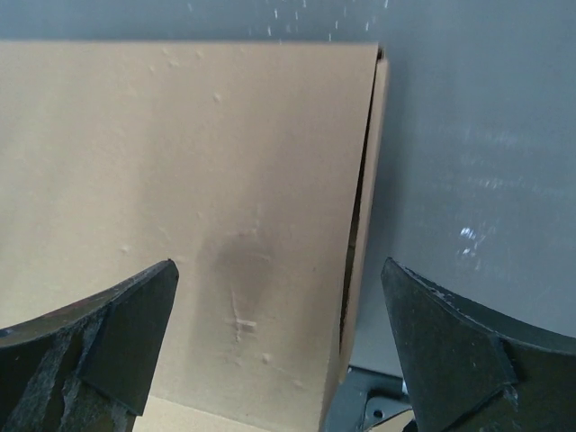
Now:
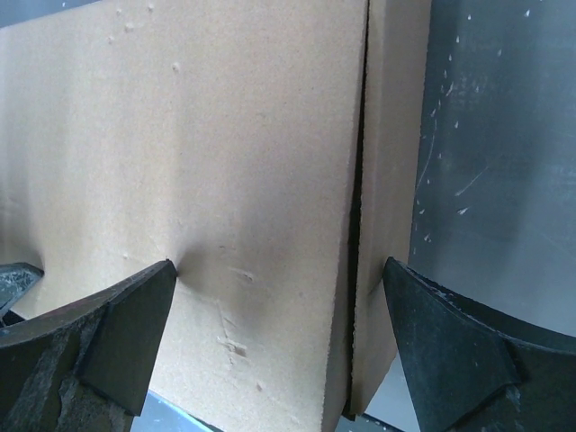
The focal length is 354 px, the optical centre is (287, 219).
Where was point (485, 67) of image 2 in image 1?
hidden
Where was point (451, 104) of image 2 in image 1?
hidden
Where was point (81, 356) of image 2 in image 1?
on the gripper
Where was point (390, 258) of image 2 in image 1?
on the gripper
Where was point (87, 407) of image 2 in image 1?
on the gripper
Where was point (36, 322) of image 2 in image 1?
on the gripper
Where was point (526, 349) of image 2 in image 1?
on the gripper
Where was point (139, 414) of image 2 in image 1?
on the gripper
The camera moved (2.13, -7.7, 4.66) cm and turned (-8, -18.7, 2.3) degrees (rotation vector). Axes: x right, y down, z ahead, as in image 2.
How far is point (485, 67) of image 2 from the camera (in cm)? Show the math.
In image 1: hidden, so can't triangulate
Depth ~ 14.3 cm
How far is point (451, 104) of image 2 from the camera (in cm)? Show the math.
In image 1: hidden, so can't triangulate
Depth ~ 15.4 cm
